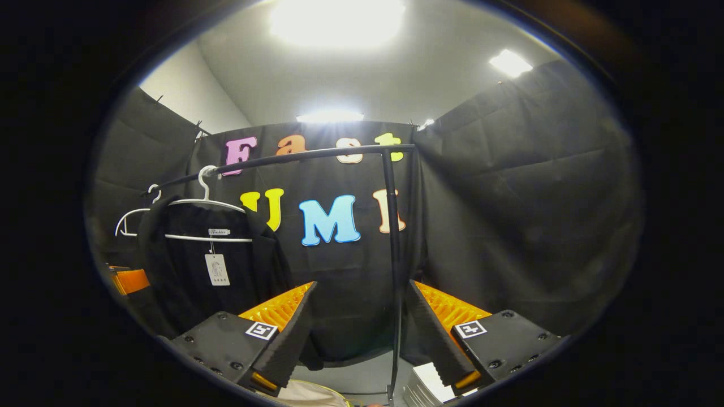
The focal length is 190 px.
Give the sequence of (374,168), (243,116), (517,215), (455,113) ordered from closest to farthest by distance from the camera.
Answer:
(517,215)
(455,113)
(374,168)
(243,116)

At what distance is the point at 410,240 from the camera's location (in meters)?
1.067

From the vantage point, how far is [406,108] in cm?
279.6

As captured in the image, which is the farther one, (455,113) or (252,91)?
(252,91)

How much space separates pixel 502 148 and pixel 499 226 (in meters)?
0.369

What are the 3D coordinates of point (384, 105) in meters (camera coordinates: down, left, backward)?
(-2.116, -0.396, -2.779)

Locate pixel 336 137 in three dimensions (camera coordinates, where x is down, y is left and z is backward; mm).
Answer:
(-575, 194, -1202)

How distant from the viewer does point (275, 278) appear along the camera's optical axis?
0.360 meters

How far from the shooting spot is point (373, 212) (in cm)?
107.6

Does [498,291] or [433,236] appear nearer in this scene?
[498,291]

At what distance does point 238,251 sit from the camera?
0.330 metres

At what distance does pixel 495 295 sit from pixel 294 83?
3.491 meters

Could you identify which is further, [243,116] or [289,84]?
[243,116]

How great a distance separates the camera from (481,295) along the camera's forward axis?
2.025 ft

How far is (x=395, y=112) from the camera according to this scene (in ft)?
9.769

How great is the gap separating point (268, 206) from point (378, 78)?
2559 millimetres

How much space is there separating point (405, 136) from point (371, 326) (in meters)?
1.572

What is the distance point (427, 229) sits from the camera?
0.994m

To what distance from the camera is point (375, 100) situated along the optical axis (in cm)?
265.0

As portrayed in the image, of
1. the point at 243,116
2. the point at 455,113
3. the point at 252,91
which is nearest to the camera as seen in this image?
the point at 455,113

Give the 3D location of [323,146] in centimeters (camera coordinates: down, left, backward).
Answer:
(-48.9, 27.9, -117.2)

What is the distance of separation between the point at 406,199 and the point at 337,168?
1.630 feet

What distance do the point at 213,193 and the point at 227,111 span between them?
2650 mm
